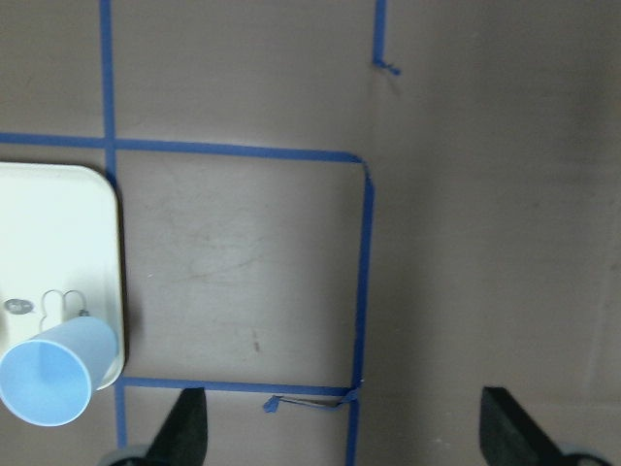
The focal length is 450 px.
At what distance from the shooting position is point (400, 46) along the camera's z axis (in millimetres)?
351

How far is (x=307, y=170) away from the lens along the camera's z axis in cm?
37.8

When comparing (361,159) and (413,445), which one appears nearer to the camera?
(361,159)

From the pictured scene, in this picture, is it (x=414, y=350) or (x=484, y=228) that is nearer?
(x=484, y=228)

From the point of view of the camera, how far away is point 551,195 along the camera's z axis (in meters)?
0.378

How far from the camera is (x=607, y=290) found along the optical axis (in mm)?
398

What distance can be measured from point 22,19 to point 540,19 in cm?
40.7

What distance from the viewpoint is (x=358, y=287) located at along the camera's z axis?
0.404 m

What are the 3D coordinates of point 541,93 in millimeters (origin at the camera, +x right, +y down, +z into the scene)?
(183, -113, 358)

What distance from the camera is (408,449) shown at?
0.447m

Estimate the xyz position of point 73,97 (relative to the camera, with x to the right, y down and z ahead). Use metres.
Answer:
(-0.197, -0.113, 0.370)

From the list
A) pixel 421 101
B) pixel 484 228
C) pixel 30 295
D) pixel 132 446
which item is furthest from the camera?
pixel 132 446

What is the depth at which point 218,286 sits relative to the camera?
0.407 meters

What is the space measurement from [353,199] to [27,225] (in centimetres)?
28.8

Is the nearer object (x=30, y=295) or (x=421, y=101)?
(x=421, y=101)

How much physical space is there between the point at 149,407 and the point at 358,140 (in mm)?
325

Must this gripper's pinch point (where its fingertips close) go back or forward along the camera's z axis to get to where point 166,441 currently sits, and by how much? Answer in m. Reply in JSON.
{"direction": "back", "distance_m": 0.048}

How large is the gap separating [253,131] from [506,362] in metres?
0.310

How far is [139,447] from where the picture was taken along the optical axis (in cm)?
44.0

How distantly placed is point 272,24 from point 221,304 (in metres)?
0.241

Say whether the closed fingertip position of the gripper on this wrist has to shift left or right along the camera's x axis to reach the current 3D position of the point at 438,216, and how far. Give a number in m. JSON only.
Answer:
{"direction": "right", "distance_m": 0.095}

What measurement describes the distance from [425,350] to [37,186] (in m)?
0.375

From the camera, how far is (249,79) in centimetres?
36.1

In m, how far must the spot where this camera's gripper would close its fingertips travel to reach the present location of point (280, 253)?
0.244

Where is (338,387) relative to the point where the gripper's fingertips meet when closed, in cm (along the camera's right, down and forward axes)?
(1.2, 8.8, 26.9)

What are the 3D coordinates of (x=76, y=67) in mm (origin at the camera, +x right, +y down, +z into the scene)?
(-192, -136, 364)

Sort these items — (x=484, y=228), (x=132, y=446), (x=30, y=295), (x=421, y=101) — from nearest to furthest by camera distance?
1. (x=421, y=101)
2. (x=484, y=228)
3. (x=30, y=295)
4. (x=132, y=446)
